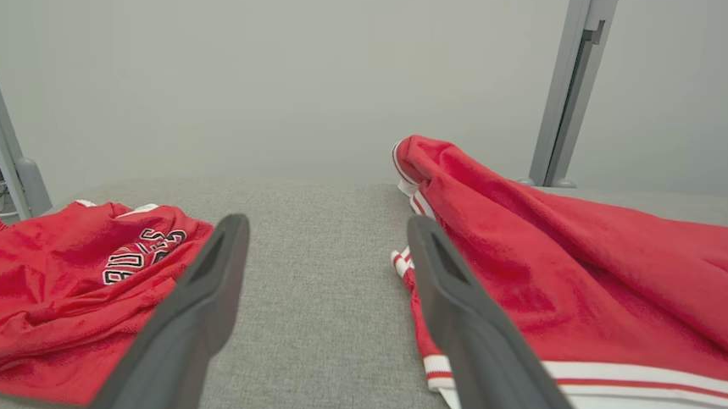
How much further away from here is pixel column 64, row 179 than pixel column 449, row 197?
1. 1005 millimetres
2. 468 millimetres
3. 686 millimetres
2
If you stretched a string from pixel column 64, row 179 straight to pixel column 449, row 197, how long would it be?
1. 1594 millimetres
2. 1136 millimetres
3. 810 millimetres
3
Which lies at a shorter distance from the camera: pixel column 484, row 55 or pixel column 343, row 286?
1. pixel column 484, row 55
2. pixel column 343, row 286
2
